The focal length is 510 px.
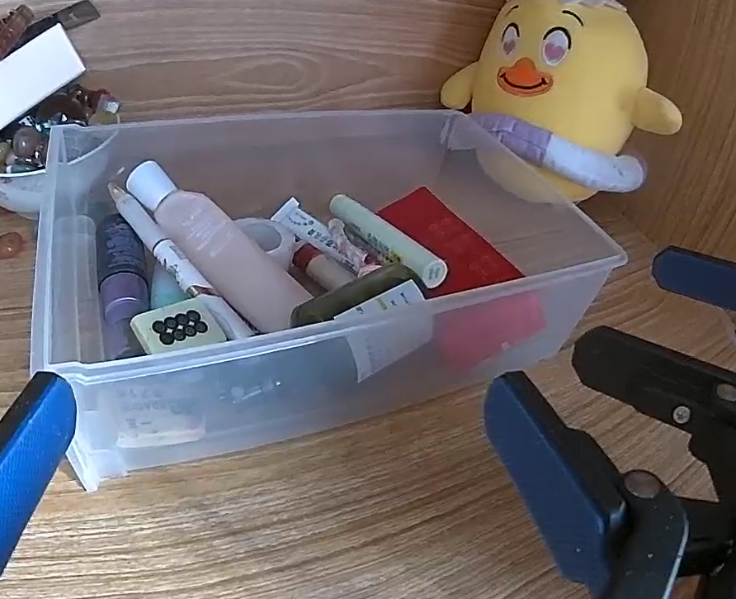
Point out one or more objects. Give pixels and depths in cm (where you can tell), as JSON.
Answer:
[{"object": "pale green stick", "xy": [389, 230], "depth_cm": 28.1}, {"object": "purple bottle", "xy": [123, 279], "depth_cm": 21.6}, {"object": "clear plastic bin", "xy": [84, 362]}, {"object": "red packet", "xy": [455, 238], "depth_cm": 28.4}, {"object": "pink tube", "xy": [224, 254], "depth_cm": 23.0}]

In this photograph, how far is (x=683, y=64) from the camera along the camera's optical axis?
1.073ft

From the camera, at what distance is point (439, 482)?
0.210 meters

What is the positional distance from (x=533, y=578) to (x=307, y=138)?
256mm

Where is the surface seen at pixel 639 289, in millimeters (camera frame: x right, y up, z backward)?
(208, 1, -348)

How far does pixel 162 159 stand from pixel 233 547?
19.7cm

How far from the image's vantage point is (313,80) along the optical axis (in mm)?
375

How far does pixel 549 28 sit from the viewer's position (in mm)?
316

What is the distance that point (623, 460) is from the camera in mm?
233

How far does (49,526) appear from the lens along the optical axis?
0.152 m

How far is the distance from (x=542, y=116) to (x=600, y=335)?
9.78 inches

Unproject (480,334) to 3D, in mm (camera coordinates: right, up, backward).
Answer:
(48, -15, -211)

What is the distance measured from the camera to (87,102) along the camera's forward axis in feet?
0.875

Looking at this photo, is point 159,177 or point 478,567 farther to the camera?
point 159,177

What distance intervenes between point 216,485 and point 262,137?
0.185 metres

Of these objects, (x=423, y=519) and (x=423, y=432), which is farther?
(x=423, y=432)

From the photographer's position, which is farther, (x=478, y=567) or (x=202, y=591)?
(x=478, y=567)

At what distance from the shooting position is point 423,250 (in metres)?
0.259
